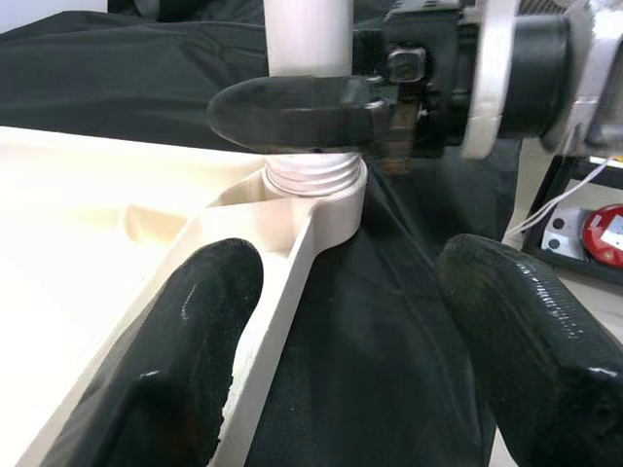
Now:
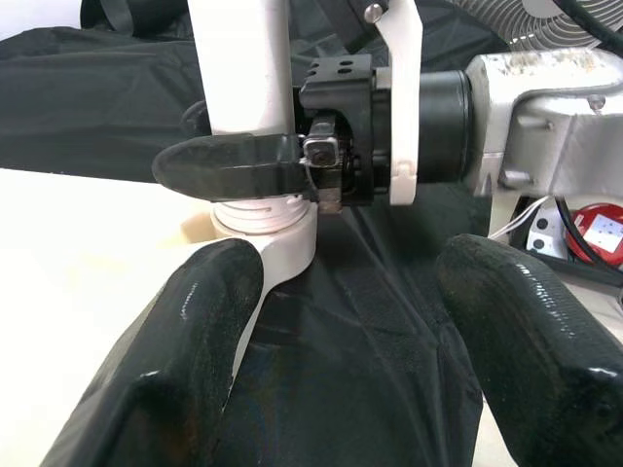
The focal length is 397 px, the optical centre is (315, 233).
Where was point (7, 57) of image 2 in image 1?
[37, 37]
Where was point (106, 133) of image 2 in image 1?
[132, 113]
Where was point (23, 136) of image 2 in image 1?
[52, 113]
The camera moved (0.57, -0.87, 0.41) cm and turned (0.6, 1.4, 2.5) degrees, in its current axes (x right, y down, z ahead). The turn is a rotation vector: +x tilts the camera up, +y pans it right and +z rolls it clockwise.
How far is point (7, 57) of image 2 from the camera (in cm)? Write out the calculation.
Match in image 1: (37, 37)
Lens distortion: small
Corrected for the turn = (37, 37) rotated by (-0.6, -1.4, -2.5) degrees = (15, 51)
Parallax in x = 15 − 7 = 8 px, too small to triangulate
Depth ≈ 42.0 cm
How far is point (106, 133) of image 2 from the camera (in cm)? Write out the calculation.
Match in image 1: (132, 113)
Lens distortion: small
Corrected for the turn = (132, 113) rotated by (-0.6, -1.4, -2.5) degrees = (116, 125)
Parallax in x = 116 − 106 = 10 px
Pixels from centre = 116 − 315 = -199 px
Depth = (focal length × move right − pixels from centre × move ahead) ÷ parallax = (397 × 0.57 − (-199) × 0.41) ÷ 10 = (226.29 − (-81.59)) ÷ 10 = 307.88 ÷ 10 = 30.8 cm
